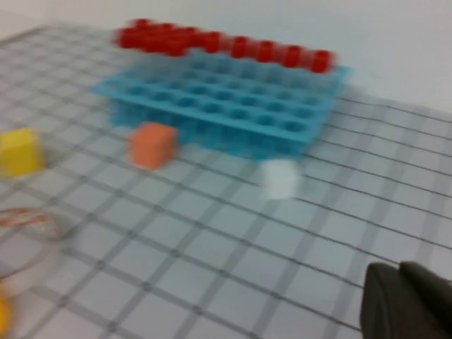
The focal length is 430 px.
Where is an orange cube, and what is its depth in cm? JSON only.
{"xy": [154, 140], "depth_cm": 41.4}
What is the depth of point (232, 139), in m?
0.447
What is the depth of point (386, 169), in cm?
44.6
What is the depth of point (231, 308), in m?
0.312
